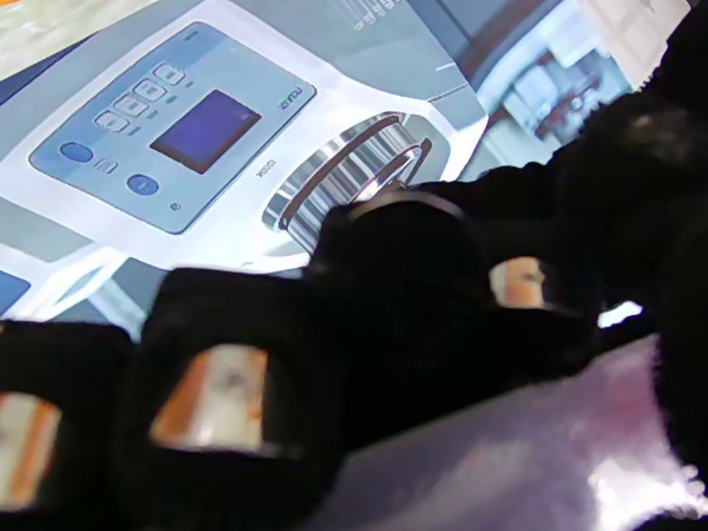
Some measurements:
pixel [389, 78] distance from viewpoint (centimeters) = 99
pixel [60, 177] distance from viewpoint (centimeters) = 62
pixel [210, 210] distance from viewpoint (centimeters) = 71
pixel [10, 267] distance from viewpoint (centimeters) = 57
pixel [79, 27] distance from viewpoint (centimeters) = 48
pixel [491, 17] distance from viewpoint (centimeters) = 118
